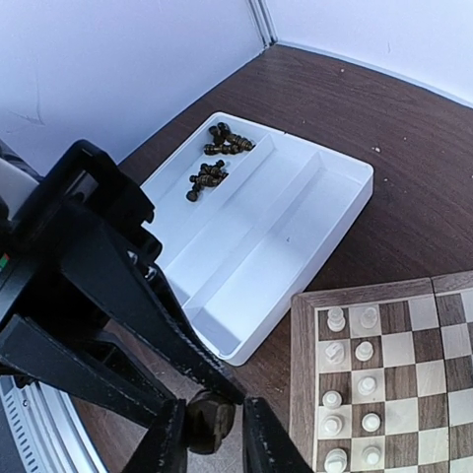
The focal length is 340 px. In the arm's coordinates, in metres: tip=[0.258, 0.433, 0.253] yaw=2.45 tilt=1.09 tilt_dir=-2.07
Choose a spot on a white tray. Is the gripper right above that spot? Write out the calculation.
White tray: at (245, 246)
Where the gripper would land: (215, 412)
Gap right in the picture ≈ -0.039 m, ignoring height (the point only appears right of the landing spot because of the viewpoint)
Gap up in the picture ≈ 0.208 m
Picture right, in the arm's axes = (cos(yaw), sin(yaw)) = (cos(2.45), sin(2.45)) = (-0.770, 0.638)
Picture up, in the arm's axes = (-sin(yaw), cos(yaw)) = (-0.638, -0.770)
Move = gap right * picture right + gap up * picture up = -0.039 * (-0.770, 0.638) + 0.208 * (-0.638, -0.770) = (-0.103, -0.185) m
New position = tip + move = (0.258, 0.433) + (-0.103, -0.185) = (0.155, 0.248) m
Length of the move = sqrt((-0.103)^2 + (-0.185)^2) = 0.212 m
Lined up (within 0.02 m)? 0.212 >= 0.02, so no
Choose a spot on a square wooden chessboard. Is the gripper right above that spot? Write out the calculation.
Square wooden chessboard: at (444, 339)
Where the gripper would land: (215, 412)
Gap right in the picture ≈ 0.143 m
Gap up in the picture ≈ 0.053 m
Picture right, in the arm's axes = (cos(yaw), sin(yaw)) = (cos(2.45), sin(2.45)) = (-0.770, 0.638)
Picture up, in the arm's axes = (-sin(yaw), cos(yaw)) = (-0.638, -0.770)
Move = gap right * picture right + gap up * picture up = 0.143 * (-0.770, 0.638) + 0.053 * (-0.638, -0.770) = (-0.144, 0.050) m
New position = tip + move = (0.258, 0.433) + (-0.144, 0.050) = (0.114, 0.483) m
Length of the move = sqrt((-0.144)^2 + 0.050^2) = 0.152 m
Lined up (within 0.02 m)? 0.152 >= 0.02, so no
